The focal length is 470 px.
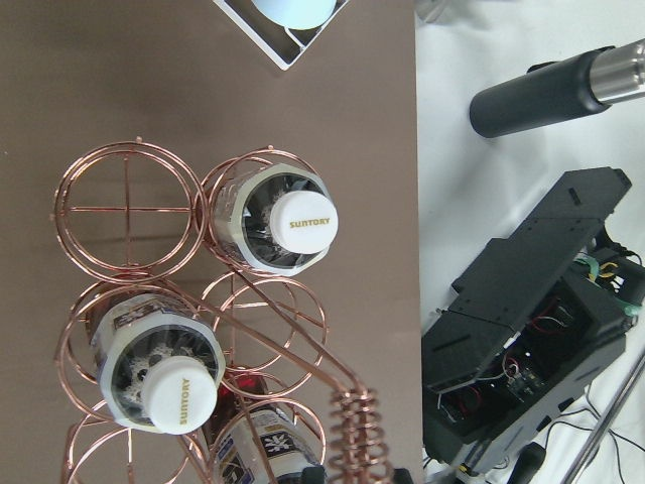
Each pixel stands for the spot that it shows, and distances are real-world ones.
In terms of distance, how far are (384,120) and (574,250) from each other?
11.53 inches

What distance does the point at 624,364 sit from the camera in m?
0.846

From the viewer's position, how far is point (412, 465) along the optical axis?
54.9cm

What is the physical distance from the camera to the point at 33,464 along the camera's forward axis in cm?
40.2

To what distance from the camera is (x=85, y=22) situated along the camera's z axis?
400 mm

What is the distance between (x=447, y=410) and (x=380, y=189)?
281mm

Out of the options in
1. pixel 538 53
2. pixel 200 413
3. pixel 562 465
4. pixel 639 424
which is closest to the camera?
pixel 200 413

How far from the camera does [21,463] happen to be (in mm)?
398

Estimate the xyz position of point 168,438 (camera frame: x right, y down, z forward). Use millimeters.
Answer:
(-146, 183, 444)

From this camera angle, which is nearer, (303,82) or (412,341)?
(303,82)

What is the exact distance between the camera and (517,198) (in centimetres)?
72.3

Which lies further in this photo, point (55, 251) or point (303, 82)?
point (303, 82)

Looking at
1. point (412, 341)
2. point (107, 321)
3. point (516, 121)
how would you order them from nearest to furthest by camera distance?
point (107, 321), point (412, 341), point (516, 121)

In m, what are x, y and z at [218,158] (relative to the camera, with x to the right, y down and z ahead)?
(-0.100, -0.082, 0.449)

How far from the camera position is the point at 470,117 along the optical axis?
0.682 meters

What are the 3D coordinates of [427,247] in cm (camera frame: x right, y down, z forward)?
(14.8, 0.4, 66.1)

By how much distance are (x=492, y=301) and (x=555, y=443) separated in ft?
1.245

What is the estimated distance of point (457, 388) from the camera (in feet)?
1.748

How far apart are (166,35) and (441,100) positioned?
388 mm

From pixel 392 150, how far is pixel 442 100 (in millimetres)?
195

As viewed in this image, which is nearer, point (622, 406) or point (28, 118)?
point (28, 118)

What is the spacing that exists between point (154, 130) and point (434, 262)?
0.415 m

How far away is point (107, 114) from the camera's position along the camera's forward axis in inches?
16.16
